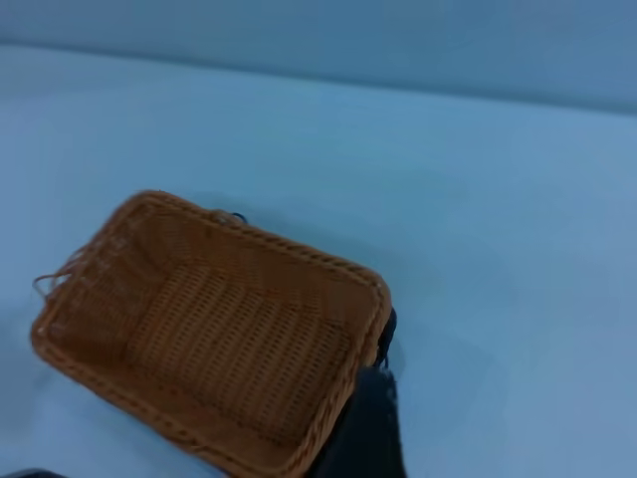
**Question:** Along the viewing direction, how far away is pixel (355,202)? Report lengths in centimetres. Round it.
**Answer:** 72

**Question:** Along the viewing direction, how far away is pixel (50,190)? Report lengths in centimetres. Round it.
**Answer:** 80

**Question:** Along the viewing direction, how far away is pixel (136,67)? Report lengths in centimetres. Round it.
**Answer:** 90

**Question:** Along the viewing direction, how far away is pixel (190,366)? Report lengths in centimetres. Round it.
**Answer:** 62

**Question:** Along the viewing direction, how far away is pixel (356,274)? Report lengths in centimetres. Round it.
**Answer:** 52

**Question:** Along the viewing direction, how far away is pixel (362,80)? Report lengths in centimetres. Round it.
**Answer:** 82

